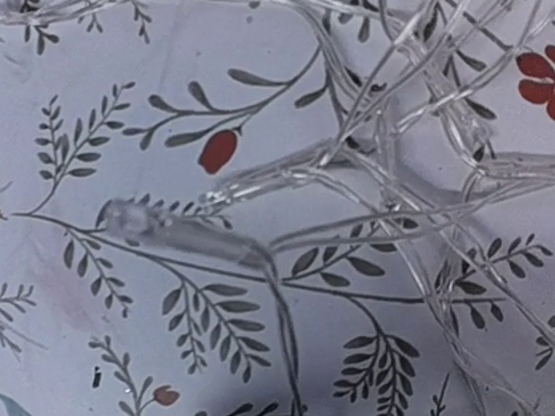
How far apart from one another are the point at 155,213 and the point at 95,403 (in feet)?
0.18

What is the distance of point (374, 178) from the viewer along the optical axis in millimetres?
96

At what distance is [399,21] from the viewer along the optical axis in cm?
9.7

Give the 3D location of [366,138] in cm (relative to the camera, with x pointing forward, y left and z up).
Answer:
(9.7, -1.9, 1.5)

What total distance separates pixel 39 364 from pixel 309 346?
0.08 meters

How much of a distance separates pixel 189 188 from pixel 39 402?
0.252 feet

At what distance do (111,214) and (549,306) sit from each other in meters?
0.11

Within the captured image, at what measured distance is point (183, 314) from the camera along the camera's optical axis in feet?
0.34

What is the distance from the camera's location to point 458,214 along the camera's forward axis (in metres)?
0.09

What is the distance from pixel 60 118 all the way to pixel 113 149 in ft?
0.07

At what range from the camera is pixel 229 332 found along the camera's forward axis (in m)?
0.10

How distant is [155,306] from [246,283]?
24 millimetres

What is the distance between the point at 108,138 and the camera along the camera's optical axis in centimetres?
10.9

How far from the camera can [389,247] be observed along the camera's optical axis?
3.72 inches

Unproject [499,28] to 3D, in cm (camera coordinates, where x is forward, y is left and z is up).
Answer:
(9.3, -5.2, 4.3)

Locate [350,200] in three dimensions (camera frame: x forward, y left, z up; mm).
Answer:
(97, -16, 2)

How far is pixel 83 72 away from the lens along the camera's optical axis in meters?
0.11

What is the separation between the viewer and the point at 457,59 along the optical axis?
9.4 centimetres
